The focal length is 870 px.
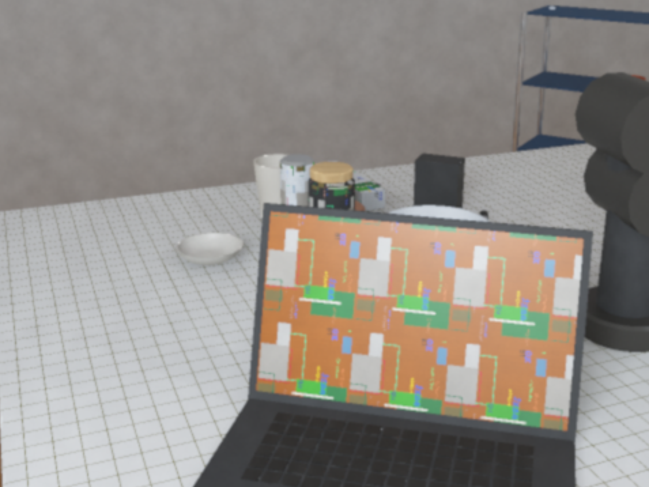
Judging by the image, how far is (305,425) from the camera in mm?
893

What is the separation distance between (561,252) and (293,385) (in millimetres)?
313

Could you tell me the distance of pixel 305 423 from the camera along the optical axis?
2.937ft

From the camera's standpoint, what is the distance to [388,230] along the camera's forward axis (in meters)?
0.898

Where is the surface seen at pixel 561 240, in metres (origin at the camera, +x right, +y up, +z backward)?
(0.236, 0.003, -0.856)

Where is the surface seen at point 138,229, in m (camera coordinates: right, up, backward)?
(-0.304, 0.024, -1.438)

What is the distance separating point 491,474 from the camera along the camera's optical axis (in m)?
0.816

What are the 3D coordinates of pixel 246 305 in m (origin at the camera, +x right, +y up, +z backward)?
(-0.103, -0.083, -1.175)

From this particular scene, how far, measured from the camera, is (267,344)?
36.81 inches

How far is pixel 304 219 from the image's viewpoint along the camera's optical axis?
3.018 ft

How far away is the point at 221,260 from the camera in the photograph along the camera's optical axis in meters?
1.277

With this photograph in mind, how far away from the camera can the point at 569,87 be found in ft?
8.703

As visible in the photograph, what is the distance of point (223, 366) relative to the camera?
102.8cm
